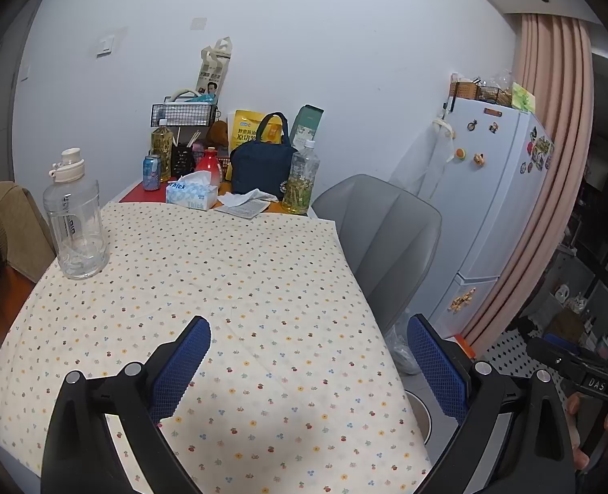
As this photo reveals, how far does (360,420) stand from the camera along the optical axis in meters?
0.257

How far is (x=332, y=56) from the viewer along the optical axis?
873 mm

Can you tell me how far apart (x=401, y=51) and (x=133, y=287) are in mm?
1418

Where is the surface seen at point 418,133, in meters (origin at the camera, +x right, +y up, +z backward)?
(0.615, 0.617, -1.135)

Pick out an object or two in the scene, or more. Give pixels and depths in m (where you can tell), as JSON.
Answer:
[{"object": "blue can", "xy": [151, 172], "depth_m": 0.665}, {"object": "tissue box", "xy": [192, 195], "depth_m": 0.620}, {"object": "navy bag", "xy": [263, 164], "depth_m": 0.757}, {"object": "crumpled white tissue", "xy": [247, 198], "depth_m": 0.753}, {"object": "clear water bottle", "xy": [76, 220]}, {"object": "flowered cloth", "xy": [235, 280], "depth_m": 0.444}]

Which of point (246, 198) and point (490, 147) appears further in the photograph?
point (490, 147)

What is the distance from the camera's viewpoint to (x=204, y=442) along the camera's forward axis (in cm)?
19.2

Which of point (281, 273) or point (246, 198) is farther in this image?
point (246, 198)

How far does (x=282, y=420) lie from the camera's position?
243mm

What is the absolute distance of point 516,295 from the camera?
3.301 feet

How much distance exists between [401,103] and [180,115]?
1.029m

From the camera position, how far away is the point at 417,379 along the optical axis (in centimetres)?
111.4

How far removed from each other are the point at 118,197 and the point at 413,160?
4.469ft

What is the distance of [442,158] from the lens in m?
1.073

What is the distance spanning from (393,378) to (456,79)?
1.466 meters

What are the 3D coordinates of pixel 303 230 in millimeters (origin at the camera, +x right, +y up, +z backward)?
(-1, 44, -678)

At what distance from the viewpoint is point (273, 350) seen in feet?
1.095

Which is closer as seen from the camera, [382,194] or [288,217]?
[288,217]
